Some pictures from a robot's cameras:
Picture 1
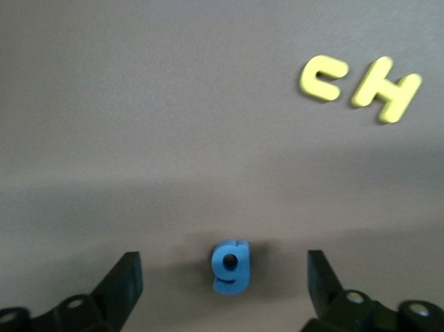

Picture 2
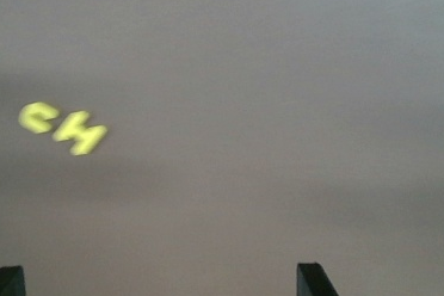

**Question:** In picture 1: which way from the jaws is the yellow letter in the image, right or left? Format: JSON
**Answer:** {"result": "right"}

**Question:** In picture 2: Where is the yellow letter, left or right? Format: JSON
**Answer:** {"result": "left"}

